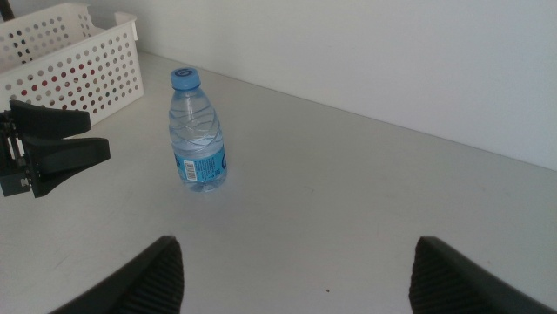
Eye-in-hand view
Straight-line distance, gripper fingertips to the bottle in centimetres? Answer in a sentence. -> Right now, the bottle is 38.1 centimetres from the gripper tips.
